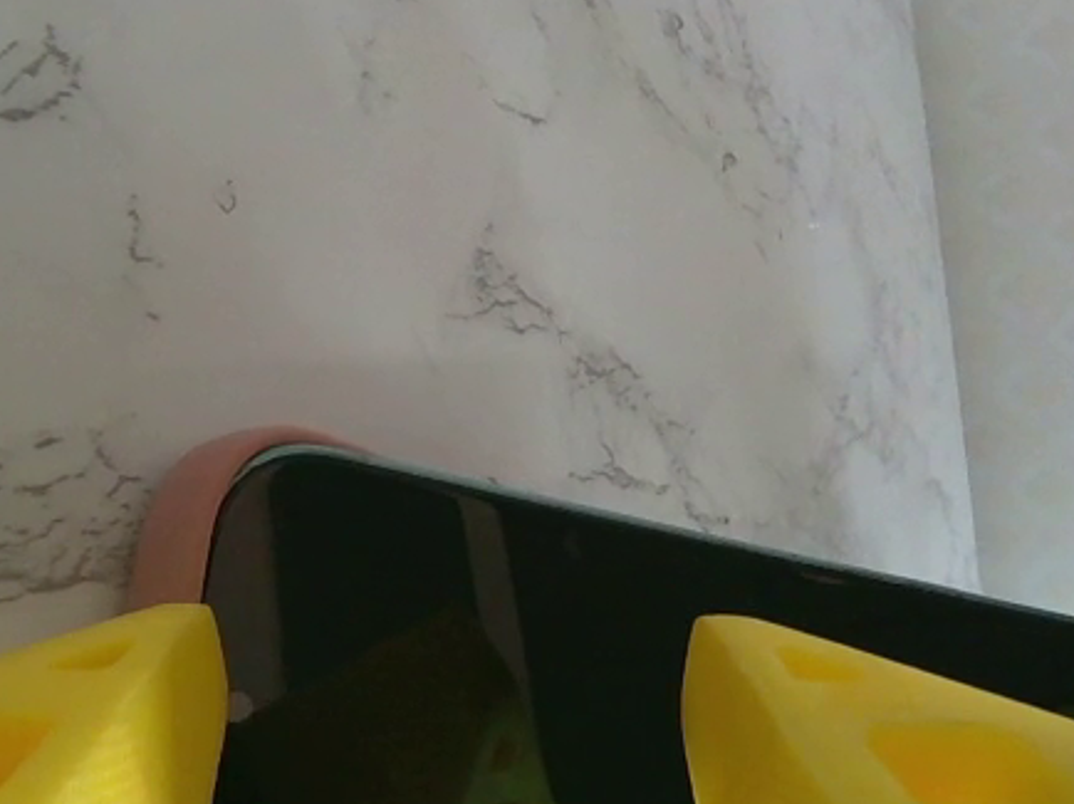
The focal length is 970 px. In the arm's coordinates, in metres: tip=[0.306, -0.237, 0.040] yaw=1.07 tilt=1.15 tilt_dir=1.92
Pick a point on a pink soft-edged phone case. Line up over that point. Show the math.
Pink soft-edged phone case: at (181, 520)
Going straight down, the gripper lands at: (315, 655)
Gap right in the picture ≈ -0.013 m
Gap up in the picture ≈ 0.013 m
Picture right, in the arm's axes = (cos(yaw), sin(yaw)) = (cos(1.07), sin(1.07)) = (0.480, 0.877)
Picture up, in the arm's axes = (-sin(yaw), cos(yaw)) = (-0.877, 0.480)
Move = gap right × picture right + gap up × picture up = -0.013 × (0.480, 0.877) + 0.013 × (-0.877, 0.480) = (-0.018, -0.005) m
New position = tip + move = (0.306, -0.237) + (-0.018, -0.005) = (0.288, -0.242) m
Length of the move = √((-0.018)² + (-0.005)²) = 0.019 m
Already lined up (within 0.02 m)? 0.019 < 0.02, so yes
